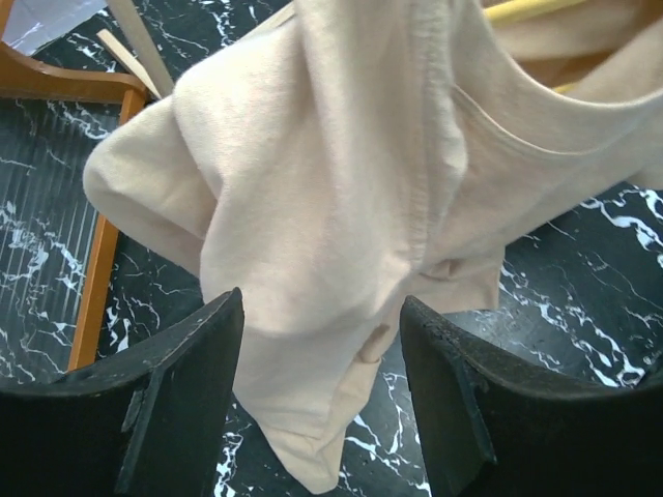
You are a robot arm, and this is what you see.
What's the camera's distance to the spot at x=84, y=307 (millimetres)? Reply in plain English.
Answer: Looking through the camera, the spot at x=84, y=307 is about 362 millimetres away.
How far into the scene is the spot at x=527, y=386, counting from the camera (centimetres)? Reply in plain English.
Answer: The spot at x=527, y=386 has a depth from the camera of 6.6 centimetres.
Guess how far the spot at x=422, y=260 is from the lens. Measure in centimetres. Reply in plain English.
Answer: The distance from the camera to the spot at x=422, y=260 is 18.8 centimetres.
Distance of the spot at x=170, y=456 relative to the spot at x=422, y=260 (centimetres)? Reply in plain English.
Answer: The spot at x=170, y=456 lies at a distance from the spot at x=422, y=260 of about 13.6 centimetres.
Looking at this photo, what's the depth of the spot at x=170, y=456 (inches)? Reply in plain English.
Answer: From the lens, the spot at x=170, y=456 is about 3.2 inches away.
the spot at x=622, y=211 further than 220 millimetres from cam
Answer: yes
